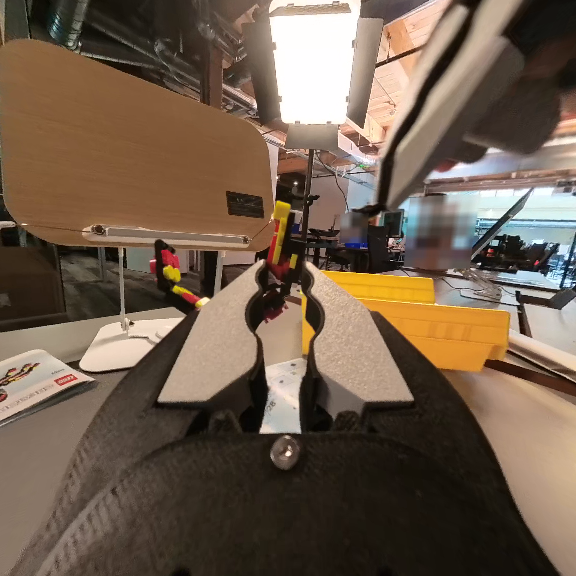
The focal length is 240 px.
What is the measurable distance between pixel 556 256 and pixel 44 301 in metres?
7.32

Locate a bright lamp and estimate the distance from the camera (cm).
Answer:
(311, 62), 63.0 cm

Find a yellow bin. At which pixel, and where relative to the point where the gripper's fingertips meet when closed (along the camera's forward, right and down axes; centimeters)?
[405,318], offset (18.7, 16.5, 5.7)

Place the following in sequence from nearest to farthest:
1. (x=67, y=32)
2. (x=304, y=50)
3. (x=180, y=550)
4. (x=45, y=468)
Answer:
1. (x=180, y=550)
2. (x=45, y=468)
3. (x=304, y=50)
4. (x=67, y=32)

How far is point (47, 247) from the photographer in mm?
2031

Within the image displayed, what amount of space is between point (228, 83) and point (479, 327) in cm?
399.9

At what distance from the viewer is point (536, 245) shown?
374.7 cm

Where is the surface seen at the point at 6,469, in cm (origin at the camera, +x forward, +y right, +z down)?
(17.2, -20.0, 12.9)

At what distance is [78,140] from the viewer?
0.29 m

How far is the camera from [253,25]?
1.880ft

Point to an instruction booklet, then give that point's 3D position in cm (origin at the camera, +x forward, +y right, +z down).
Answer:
(37, 383), at (24.6, -25.5, 9.7)

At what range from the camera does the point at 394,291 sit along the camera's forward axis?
0.53 metres

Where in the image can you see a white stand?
(168, 236)

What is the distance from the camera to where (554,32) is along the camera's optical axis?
0.08 metres

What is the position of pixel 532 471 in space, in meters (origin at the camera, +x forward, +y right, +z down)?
(0.209, 0.212, 0.159)

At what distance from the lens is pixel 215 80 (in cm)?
259.0

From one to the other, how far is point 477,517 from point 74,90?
0.47 metres

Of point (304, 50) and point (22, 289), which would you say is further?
point (22, 289)

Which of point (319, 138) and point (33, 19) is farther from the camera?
point (33, 19)

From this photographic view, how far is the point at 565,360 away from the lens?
15.26 inches

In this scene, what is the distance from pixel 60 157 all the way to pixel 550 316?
1169 millimetres
